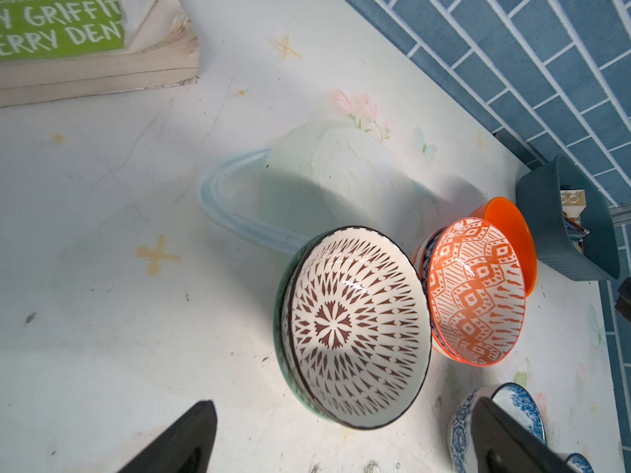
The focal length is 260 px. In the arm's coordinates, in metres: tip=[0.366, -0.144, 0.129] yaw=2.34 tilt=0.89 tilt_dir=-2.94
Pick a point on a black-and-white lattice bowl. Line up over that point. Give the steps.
Black-and-white lattice bowl: at (356, 328)
Spot straight below the gripper: (289, 380)
Error right in the picture ≈ 0.072 m
Error up in the picture ≈ 0.023 m
Picture right, in the arm's axes = (cos(yaw), sin(yaw)) = (cos(2.34), sin(2.34)) = (-0.696, 0.718)
Picture up, in the arm's axes = (-sin(yaw), cos(yaw)) = (-0.718, -0.696)
Move = error right × picture right + error up × picture up = 0.072 × (-0.696, 0.718) + 0.023 × (-0.718, -0.696) = (-0.067, 0.036) m
New position = tip + move = (0.366, -0.144) + (-0.067, 0.036) = (0.299, -0.108) m
Distance to move = √((-0.067)² + 0.036²) = 0.076 m
Already lined up (within 0.02 m)? 0.076 ≥ 0.02, so no
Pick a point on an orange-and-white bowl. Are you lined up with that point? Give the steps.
Orange-and-white bowl: at (476, 291)
Spot straight below the gripper: (289, 380)
Error right in the picture ≈ 0.208 m
Error up in the picture ≈ 0.055 m
Picture right, in the arm's axes = (cos(yaw), sin(yaw)) = (cos(2.34), sin(2.34)) = (-0.696, 0.718)
Picture up, in the arm's axes = (-sin(yaw), cos(yaw)) = (-0.718, -0.696)
Move = error right × picture right + error up × picture up = 0.208 × (-0.696, 0.718) + 0.055 × (-0.718, -0.696) = (-0.184, 0.111) m
New position = tip + move = (0.366, -0.144) + (-0.184, 0.111) = (0.182, -0.033) m
Distance to move = √((-0.184)² + 0.111²) = 0.215 m
Lined up (within 0.02 m)? 0.215 ≥ 0.02, so no
